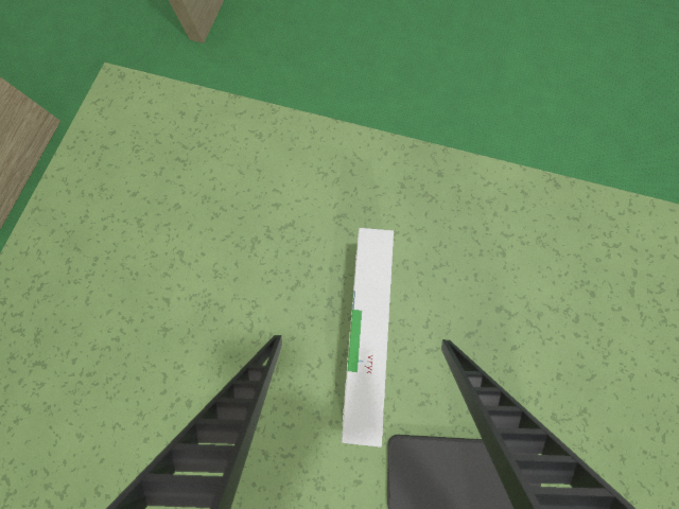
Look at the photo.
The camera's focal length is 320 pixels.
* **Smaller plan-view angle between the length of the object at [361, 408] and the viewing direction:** 10°
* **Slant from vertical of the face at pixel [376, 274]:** 90°
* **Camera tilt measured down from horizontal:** 77°
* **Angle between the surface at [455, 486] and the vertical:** 90°
